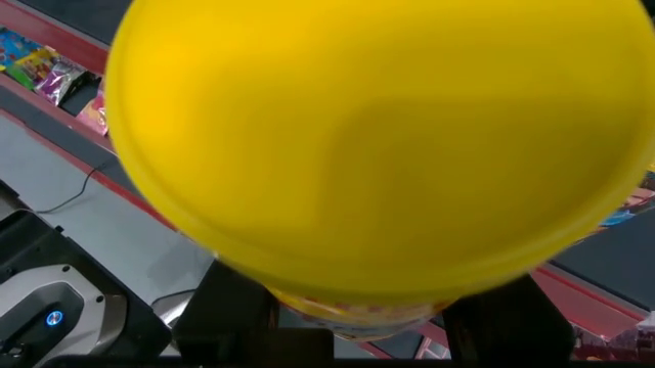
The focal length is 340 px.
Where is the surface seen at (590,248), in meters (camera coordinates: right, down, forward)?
(0.220, 0.053, 0.278)

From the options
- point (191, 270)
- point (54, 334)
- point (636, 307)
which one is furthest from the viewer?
point (191, 270)

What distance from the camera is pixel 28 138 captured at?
1.41 metres

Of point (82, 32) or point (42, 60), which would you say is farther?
point (42, 60)

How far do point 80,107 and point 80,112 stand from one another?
0.087 feet

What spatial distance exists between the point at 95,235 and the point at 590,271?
56.73 inches

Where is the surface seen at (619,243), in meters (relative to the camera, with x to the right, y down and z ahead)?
(0.246, 0.049, 0.280)

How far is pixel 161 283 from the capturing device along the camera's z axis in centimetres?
116.7

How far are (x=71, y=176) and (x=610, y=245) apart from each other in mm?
1643

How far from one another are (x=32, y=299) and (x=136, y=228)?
0.95 metres

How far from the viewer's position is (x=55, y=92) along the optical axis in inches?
35.81

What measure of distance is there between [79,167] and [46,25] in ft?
3.60

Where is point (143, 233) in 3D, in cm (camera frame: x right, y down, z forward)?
(-67.0, 17.7, 123.4)

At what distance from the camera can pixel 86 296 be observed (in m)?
0.37

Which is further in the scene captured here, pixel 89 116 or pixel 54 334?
pixel 89 116

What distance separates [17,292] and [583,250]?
55.5 centimetres

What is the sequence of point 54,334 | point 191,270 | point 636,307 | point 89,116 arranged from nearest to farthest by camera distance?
1. point 636,307
2. point 54,334
3. point 89,116
4. point 191,270

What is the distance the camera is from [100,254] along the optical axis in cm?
121.0

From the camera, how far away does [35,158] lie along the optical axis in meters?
1.37

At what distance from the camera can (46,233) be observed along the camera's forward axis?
16.17 inches

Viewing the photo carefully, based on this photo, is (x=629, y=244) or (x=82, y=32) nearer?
(x=629, y=244)

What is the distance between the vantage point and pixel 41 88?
0.92m

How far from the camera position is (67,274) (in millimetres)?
381
